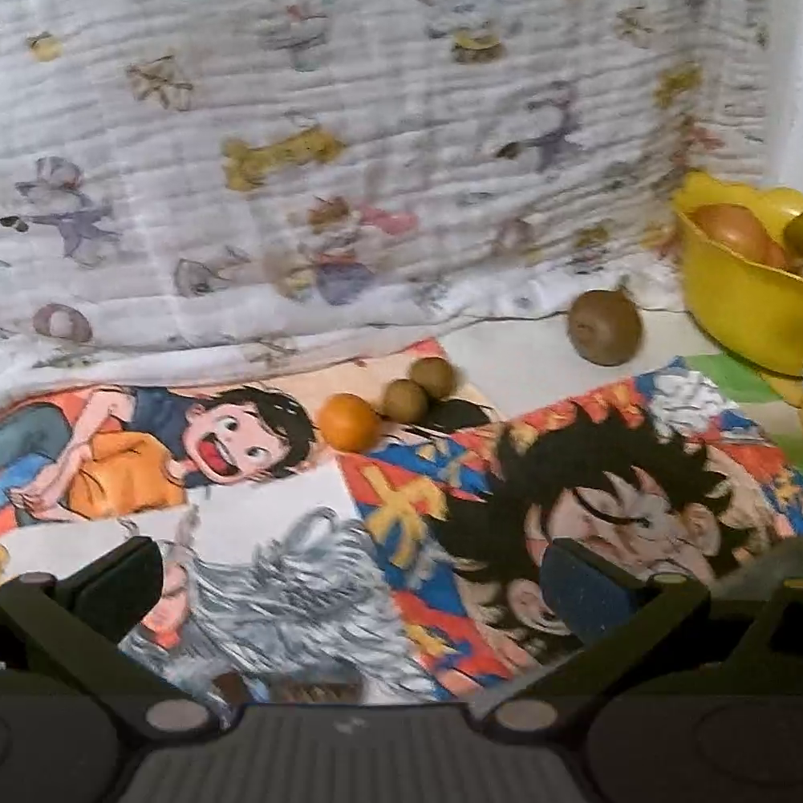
Operator: With the camera turning rightward, would whatever is at the centre of the current view leave the shot earlier or later than the larger fuzzy brown kiwi at (604, 328)?
Robot: earlier
Operator: If a wiper moved rightward across the whole photo, which would it pass later, the small round orange citrus fruit at (347, 422) or the larger fuzzy brown kiwi at (604, 328)?
Robot: the larger fuzzy brown kiwi
